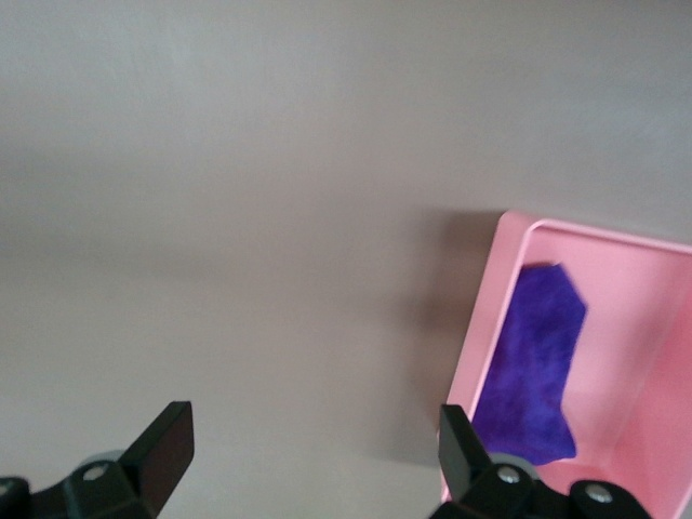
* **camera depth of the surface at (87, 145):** 43.7 cm
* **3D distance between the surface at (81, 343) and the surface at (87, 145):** 24.1 cm
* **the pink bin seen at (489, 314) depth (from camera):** 40.6 cm
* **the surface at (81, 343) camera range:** 51.0 cm
